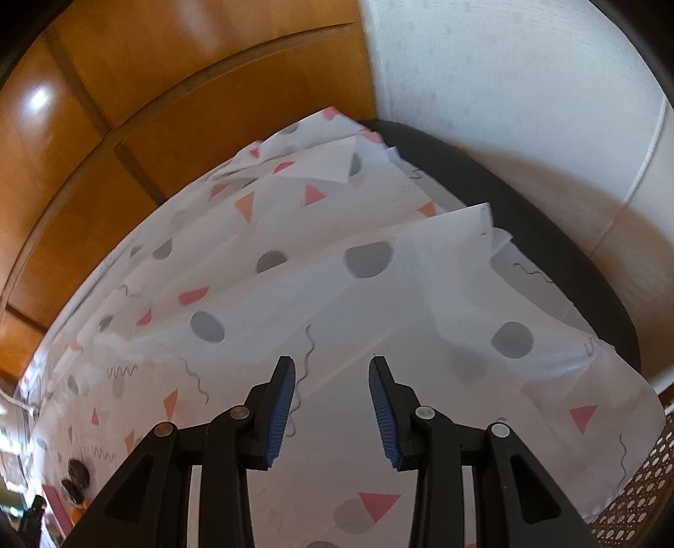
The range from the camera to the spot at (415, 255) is 15.2 cm.
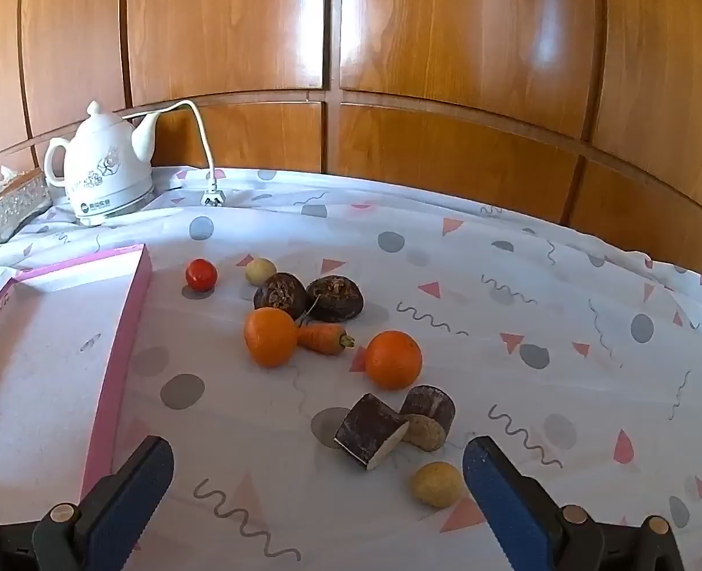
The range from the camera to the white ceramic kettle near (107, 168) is 41.1 cm.
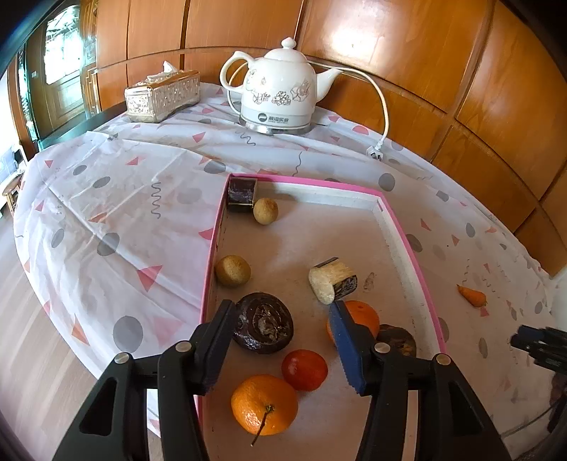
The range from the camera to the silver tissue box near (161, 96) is 33.2 cm.
